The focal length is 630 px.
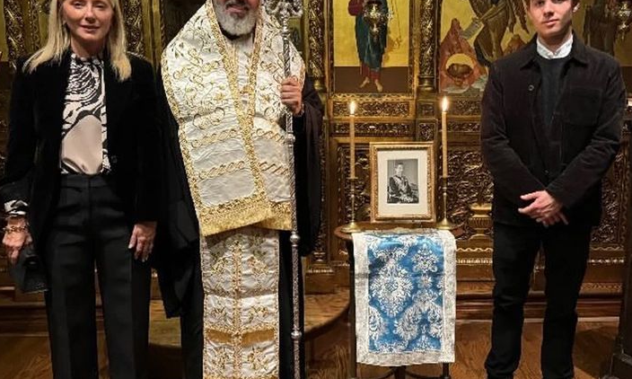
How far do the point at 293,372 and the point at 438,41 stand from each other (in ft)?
8.04

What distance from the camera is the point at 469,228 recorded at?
14.2ft

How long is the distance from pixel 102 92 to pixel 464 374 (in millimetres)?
2353

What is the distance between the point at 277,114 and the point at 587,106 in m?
1.30

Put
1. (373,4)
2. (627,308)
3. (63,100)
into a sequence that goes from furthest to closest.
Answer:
(373,4), (627,308), (63,100)

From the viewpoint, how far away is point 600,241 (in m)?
4.31

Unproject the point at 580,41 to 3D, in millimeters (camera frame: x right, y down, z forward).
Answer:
(1152, -644, 2625)

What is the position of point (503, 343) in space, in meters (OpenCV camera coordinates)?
(0.86, 0.71, 2.84)

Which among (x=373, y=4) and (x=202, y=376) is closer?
(x=202, y=376)

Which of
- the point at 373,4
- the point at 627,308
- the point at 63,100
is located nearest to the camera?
the point at 63,100

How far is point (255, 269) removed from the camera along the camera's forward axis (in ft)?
8.71

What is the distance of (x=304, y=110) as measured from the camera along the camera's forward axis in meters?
2.70

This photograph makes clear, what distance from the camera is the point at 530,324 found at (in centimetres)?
413

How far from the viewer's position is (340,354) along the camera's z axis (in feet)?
12.4

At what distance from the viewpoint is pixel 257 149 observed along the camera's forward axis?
2596 mm

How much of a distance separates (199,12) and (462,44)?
220cm

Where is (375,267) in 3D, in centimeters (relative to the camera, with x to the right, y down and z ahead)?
(26, 34, 274)

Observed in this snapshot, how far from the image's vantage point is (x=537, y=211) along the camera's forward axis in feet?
8.40

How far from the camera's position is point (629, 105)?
317cm

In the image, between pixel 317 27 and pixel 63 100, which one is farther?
pixel 317 27

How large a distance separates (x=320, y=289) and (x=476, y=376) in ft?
4.24

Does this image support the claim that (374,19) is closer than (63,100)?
No

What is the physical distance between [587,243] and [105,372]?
2.65m
